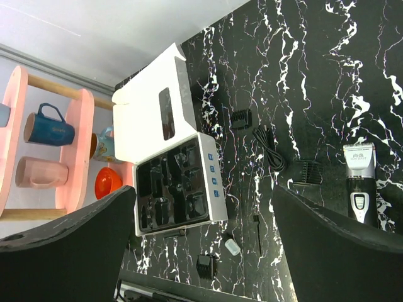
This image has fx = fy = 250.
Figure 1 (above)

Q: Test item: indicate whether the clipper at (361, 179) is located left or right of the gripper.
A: right
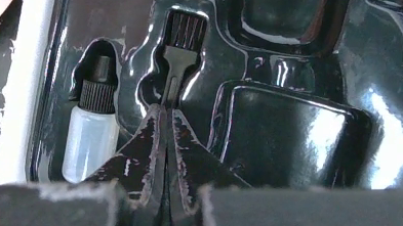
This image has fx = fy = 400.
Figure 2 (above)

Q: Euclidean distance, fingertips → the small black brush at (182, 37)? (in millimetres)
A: 31
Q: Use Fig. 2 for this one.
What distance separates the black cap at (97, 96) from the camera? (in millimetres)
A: 158
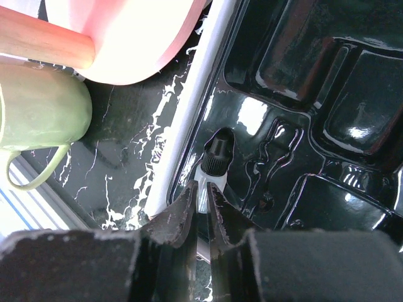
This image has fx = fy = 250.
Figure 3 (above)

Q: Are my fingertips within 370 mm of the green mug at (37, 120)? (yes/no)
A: yes
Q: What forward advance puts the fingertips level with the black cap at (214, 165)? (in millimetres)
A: 8
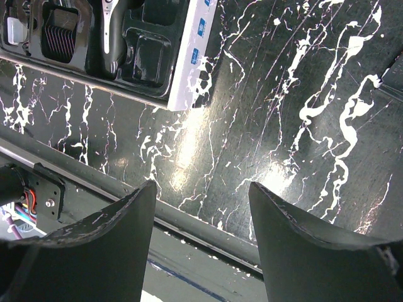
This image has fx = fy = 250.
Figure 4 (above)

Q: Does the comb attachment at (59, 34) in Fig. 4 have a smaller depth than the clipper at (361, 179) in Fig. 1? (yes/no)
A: yes
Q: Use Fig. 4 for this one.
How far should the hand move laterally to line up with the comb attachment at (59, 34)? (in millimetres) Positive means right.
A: -168
